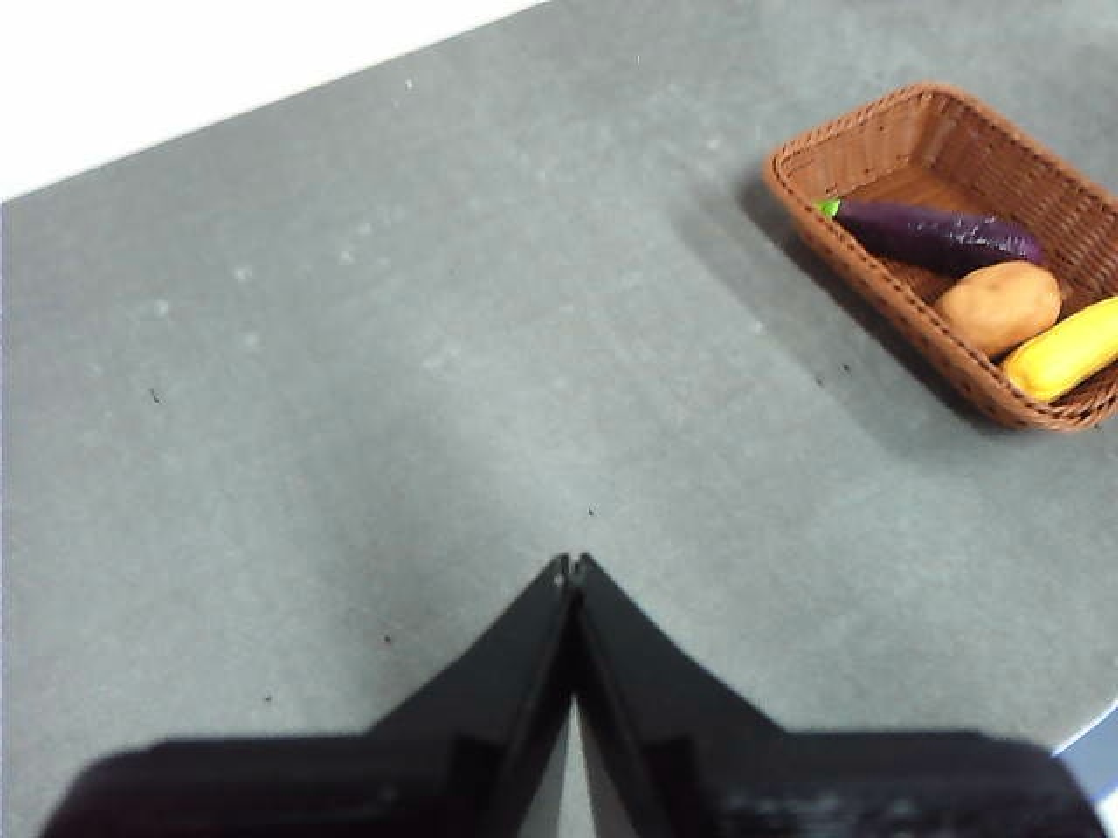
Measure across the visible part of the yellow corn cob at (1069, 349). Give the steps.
Real size ≈ 3.7 cm
Endpoints: (1055, 326), (1086, 377)
Apparent size = √((1086 − 1055)² + (377 − 326)²) = 60 px
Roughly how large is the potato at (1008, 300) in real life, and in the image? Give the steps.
Real size ≈ 7.6 cm
Endpoints: (955, 329), (1052, 277)
Apparent size = √((1052 − 955)² + (329 − 277)²) = 110 px
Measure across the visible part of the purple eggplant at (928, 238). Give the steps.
Real size ≈ 4.0 cm
Endpoints: (925, 265), (933, 210)
Apparent size = √((933 − 925)² + (265 − 210)²) = 56 px
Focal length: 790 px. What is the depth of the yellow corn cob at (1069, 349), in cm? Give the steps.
Distance = focal length × real size / apparent size = 790 × 3.7 / 60 = 48.7 cm
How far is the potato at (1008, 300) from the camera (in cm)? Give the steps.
Distance = focal length × real size / apparent size = 790 × 7.6 / 110 = 54.6 cm
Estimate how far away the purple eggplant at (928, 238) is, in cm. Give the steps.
Distance = focal length × real size / apparent size = 790 × 4.0 / 56 = 56.4 cm
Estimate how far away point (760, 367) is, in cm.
57.0
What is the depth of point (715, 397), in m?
0.56
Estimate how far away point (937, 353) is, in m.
0.54
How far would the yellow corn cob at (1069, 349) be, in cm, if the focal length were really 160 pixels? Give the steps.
Distance = focal length × real size / apparent size = 160 × 3.7 / 60 = 9.9 cm
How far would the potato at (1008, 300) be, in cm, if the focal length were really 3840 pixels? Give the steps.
Distance = focal length × real size / apparent size = 3840 × 7.6 / 110 = 265.3 cm
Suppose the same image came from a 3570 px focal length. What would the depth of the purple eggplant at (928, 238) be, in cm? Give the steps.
Distance = focal length × real size / apparent size = 3570 × 4.0 / 56 = 255.0 cm
